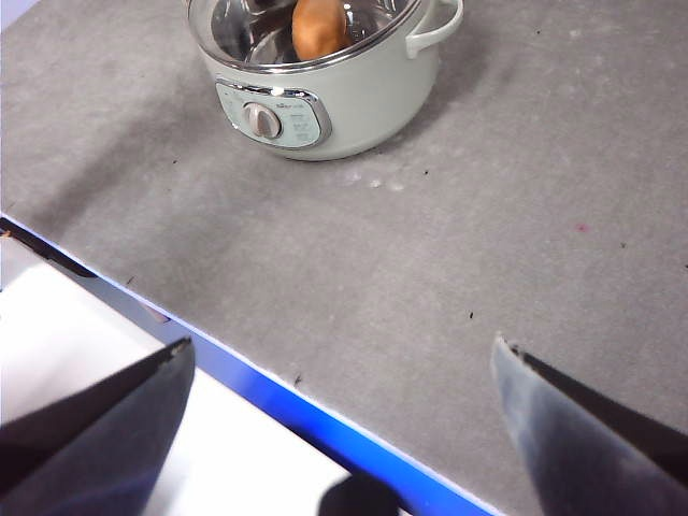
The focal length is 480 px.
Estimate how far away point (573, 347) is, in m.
0.393
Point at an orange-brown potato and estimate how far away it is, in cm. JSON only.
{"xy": [319, 27], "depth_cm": 49.5}
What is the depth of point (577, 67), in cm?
53.7
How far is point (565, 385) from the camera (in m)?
0.105
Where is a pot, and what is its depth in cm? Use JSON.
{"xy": [366, 97], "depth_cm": 45.5}
